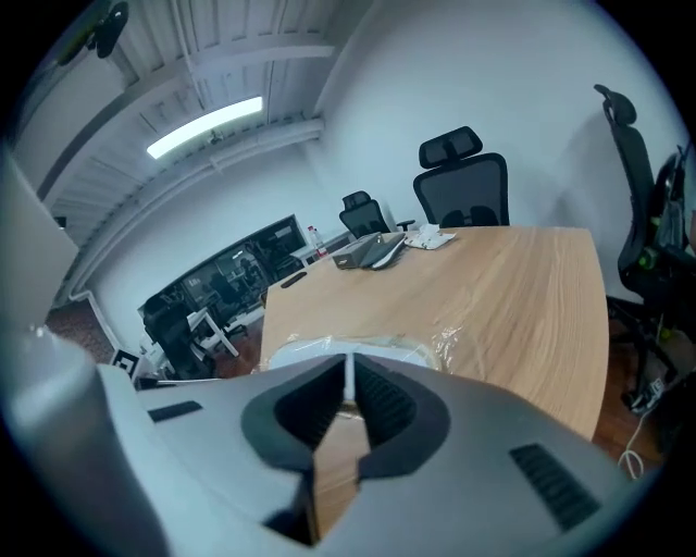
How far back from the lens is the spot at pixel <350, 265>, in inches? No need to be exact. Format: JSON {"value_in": 25}
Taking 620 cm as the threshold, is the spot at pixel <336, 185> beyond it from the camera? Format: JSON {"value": false}
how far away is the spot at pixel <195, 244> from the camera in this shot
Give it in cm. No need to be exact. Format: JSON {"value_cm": 213}
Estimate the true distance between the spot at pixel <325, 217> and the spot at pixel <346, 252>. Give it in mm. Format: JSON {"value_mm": 2569}
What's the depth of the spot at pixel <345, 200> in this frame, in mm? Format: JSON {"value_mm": 1763}
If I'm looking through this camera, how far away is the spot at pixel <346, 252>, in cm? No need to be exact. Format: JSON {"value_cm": 64}
